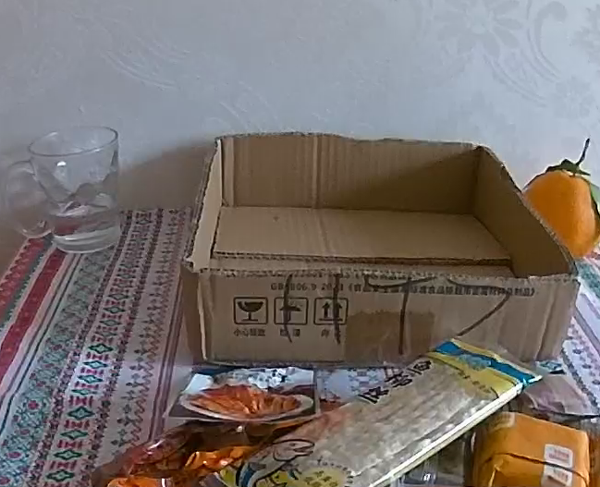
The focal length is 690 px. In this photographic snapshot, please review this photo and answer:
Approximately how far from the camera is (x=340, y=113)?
628 mm

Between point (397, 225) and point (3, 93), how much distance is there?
0.385 metres

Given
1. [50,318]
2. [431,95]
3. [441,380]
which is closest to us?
[441,380]

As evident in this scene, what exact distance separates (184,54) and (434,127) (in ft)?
0.782

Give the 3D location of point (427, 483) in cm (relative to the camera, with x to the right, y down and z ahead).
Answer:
(6.7, 11.7, 32.3)

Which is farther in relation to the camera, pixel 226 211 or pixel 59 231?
pixel 226 211

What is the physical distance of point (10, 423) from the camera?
1.218 feet

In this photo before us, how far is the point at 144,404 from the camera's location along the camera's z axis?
39.5 cm

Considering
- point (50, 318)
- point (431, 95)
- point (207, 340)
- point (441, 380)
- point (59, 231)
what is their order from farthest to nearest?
point (431, 95) → point (59, 231) → point (50, 318) → point (207, 340) → point (441, 380)

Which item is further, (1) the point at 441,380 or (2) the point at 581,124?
(2) the point at 581,124

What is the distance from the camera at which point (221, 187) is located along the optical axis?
24.48 inches

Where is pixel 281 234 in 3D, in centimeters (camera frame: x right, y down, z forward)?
(-1.5, -0.8, 57.9)

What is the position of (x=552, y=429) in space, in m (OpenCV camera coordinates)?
(0.140, 0.094, 0.344)

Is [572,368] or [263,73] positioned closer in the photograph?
[572,368]

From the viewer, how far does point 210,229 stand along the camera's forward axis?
0.526 m

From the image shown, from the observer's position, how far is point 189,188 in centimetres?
64.8

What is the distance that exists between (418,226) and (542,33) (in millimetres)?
227

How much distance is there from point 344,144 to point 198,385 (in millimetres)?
317

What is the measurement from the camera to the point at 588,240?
0.579 m

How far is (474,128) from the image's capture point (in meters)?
0.640

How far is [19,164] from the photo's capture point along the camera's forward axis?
624mm

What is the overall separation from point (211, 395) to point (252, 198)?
0.304 metres

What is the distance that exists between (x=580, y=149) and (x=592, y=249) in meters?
0.118
